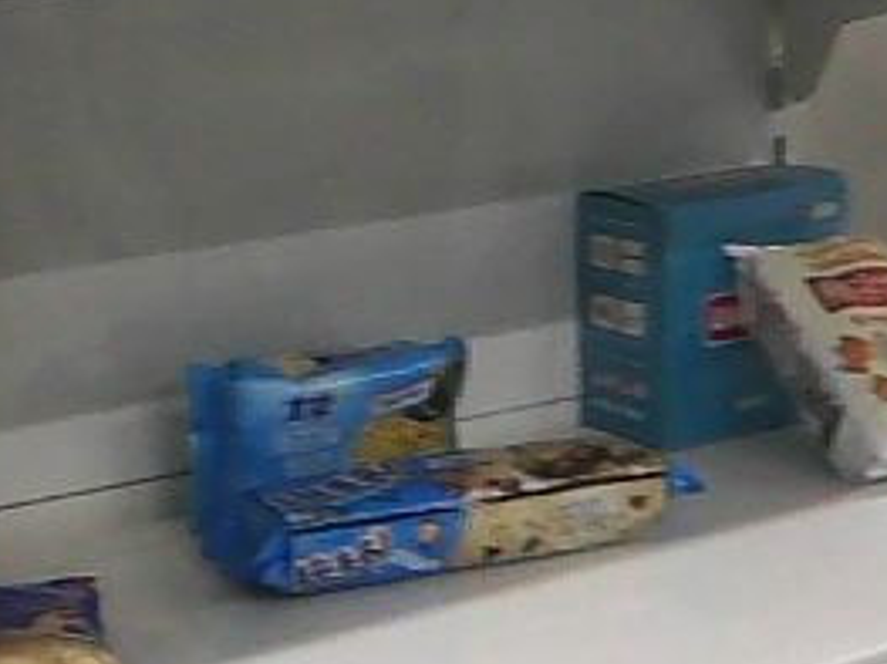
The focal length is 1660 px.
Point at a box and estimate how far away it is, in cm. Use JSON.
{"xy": [669, 365], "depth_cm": 93.7}
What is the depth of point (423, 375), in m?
0.856
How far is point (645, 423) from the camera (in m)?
0.960
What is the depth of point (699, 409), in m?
0.953
